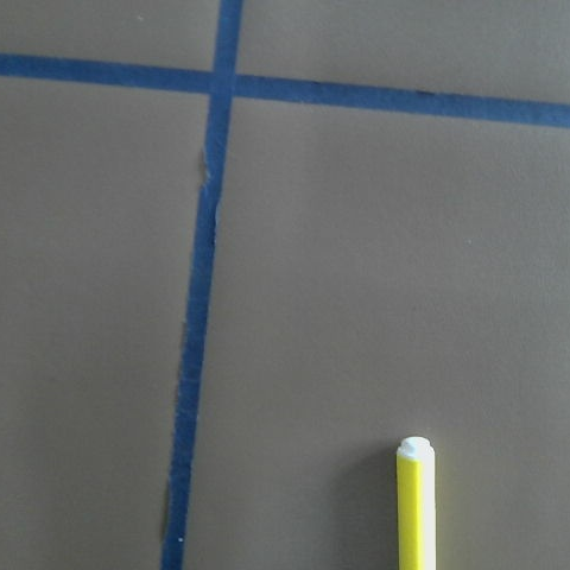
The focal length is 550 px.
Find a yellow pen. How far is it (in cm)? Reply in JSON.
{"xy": [415, 456], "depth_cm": 23.2}
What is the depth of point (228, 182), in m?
0.244
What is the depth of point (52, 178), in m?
0.246
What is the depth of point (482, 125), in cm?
24.1
